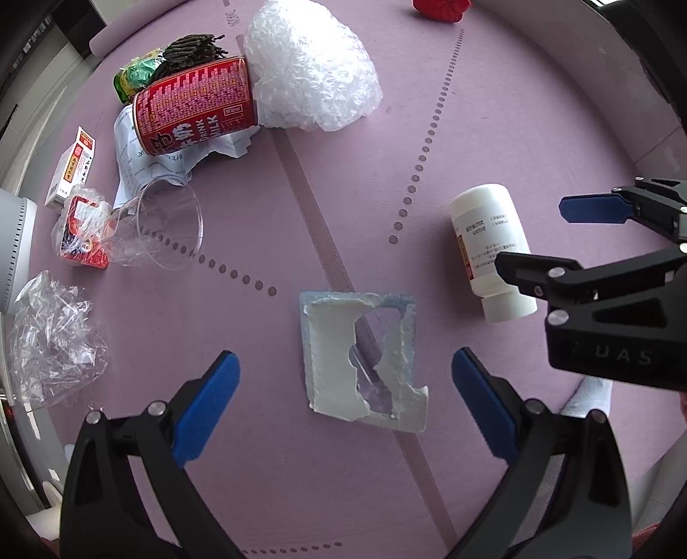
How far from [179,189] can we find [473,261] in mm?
227

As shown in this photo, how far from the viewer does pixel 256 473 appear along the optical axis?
0.460 ft

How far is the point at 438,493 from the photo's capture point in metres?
0.132

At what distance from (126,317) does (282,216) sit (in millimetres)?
161

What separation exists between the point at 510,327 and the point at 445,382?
0.059 meters

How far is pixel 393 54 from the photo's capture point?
0.205 metres

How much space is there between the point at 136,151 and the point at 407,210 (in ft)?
0.788

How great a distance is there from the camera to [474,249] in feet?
0.442

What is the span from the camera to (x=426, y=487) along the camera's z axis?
134mm

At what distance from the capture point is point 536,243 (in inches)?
6.37

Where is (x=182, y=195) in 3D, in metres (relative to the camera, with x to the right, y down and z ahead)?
(-0.134, -0.070, 0.181)

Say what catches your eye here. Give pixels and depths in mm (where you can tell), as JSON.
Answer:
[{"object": "red packet", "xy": [84, 234]}, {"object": "bottle", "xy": [492, 252]}, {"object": "torn blister pack", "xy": [364, 358], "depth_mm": 154}, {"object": "clear cup", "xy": [161, 230]}, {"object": "red milk can", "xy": [196, 108], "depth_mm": 127}, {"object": "small box", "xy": [71, 168]}]

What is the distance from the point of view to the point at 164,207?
0.180 m

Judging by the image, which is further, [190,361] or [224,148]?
[224,148]

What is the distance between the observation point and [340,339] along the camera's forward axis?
15.6 centimetres

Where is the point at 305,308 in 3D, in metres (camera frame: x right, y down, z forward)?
(-0.024, 0.018, 0.159)

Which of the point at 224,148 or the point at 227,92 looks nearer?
the point at 227,92

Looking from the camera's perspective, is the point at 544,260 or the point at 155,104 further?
the point at 155,104
